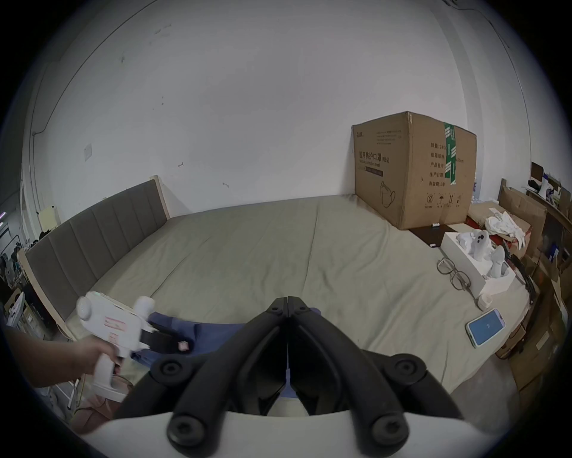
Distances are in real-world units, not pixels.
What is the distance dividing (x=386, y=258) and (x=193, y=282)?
62.9cm

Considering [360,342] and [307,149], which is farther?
[307,149]

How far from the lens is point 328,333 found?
0.217ft

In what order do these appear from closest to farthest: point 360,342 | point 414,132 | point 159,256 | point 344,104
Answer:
point 360,342 → point 414,132 → point 159,256 → point 344,104

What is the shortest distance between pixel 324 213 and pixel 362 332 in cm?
65.9

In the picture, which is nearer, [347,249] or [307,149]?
[347,249]

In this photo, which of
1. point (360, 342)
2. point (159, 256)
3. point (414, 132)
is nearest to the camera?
point (360, 342)

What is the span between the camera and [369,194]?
3.025 feet

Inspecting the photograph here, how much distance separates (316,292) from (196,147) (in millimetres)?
1195

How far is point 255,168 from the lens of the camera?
1.095 metres

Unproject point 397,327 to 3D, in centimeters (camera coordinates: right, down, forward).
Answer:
(24.0, 21.0, 27.1)

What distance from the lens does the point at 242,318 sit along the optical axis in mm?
354

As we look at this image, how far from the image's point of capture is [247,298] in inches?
16.16

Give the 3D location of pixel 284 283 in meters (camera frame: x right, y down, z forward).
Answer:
(-0.004, 0.149, 0.446)

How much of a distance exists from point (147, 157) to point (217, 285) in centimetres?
132.0

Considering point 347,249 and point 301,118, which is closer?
point 347,249

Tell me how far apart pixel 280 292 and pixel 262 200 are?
87.7cm

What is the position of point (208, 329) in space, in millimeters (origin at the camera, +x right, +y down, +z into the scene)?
(-174, 226, 311)

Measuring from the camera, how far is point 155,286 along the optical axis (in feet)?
1.505

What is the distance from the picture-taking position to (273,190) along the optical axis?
1.167 m

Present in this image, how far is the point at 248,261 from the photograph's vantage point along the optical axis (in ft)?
1.835

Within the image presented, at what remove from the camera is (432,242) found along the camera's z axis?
1.662 ft

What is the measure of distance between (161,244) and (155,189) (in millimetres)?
599
